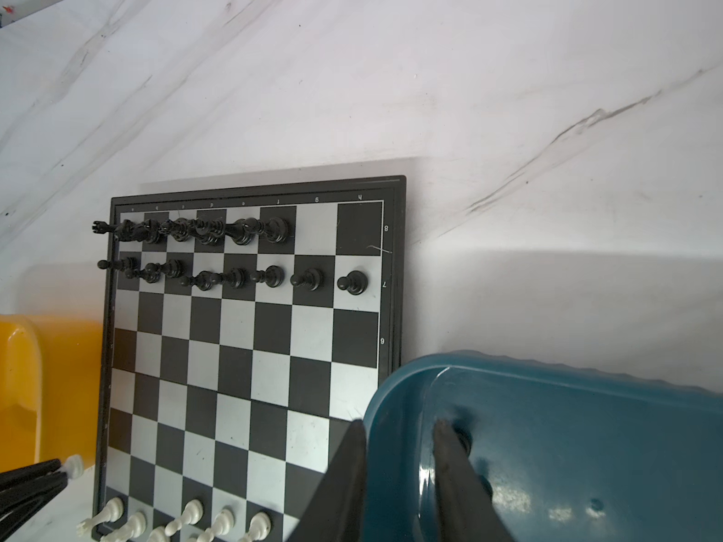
[request] how much left or right till im lined up with the dark blue tray at pixel (635,453)
Use m.
[reply] right by 0.134
[request] How far must the end effector move forward until its tips are level with the dark blue tray at pixel (635,453) (m)? Just the number.
[reply] 0.044
